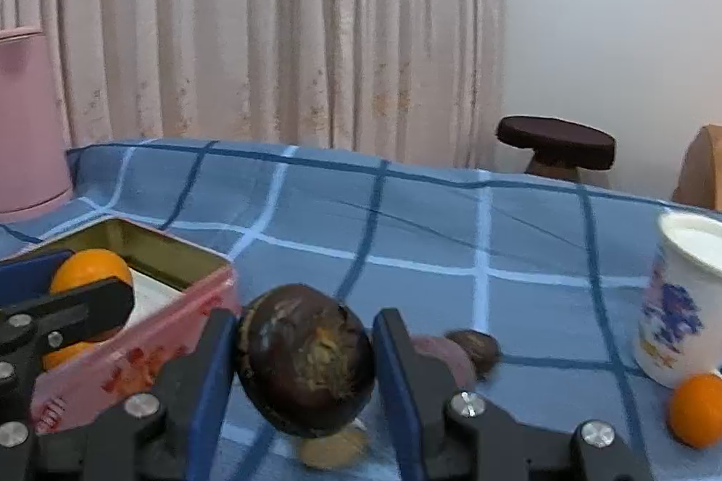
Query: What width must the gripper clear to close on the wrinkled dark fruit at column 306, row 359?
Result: Something like 1.4 in.
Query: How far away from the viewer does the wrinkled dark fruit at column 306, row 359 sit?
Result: Estimated at 4.1 in.
